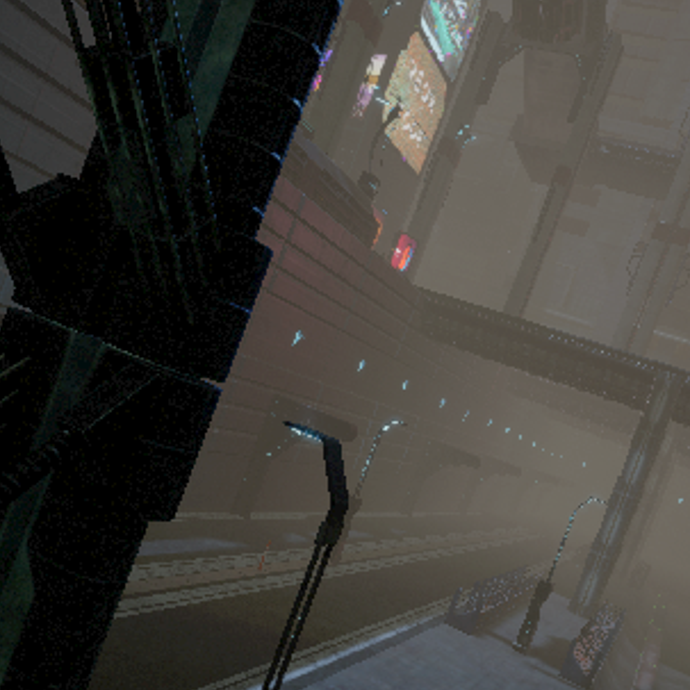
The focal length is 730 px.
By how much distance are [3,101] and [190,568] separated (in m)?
12.0

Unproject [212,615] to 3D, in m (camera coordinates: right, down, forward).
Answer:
(-3.07, 6.46, 17.07)

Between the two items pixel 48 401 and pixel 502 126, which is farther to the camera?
pixel 502 126

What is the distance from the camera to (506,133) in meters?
74.2

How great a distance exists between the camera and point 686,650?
1497 inches

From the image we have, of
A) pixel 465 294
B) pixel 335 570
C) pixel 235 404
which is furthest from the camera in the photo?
pixel 465 294

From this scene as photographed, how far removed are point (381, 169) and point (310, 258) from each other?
2469 cm

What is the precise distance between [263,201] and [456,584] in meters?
28.7

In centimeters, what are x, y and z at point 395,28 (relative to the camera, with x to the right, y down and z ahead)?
(349, -1968, 4846)

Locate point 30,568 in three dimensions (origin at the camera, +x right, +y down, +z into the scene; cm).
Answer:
(-137, 100, 329)

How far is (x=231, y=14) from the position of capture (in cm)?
343

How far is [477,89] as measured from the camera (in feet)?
152

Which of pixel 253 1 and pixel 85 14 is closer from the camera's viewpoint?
pixel 253 1

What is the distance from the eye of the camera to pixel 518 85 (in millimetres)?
79126

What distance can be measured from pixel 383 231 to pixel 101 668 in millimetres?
43265

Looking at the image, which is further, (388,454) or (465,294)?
(465,294)

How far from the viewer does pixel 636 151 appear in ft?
154

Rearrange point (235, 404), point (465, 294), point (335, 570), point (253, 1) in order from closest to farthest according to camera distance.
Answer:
point (253, 1), point (335, 570), point (235, 404), point (465, 294)

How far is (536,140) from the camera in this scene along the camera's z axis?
164 feet

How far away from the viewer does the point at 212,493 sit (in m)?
27.3

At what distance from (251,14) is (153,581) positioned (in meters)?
16.9

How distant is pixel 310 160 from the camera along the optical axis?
89.0 ft

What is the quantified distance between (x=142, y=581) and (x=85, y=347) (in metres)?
15.8
